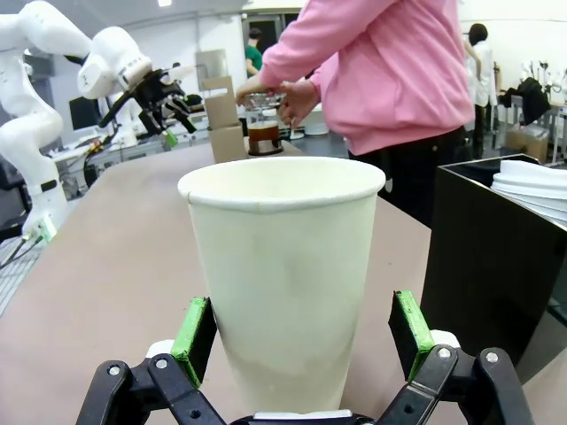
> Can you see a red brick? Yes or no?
No
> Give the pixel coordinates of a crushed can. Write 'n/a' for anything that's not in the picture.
n/a
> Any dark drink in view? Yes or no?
Yes
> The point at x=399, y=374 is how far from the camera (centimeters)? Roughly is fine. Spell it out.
Twenty-two centimetres
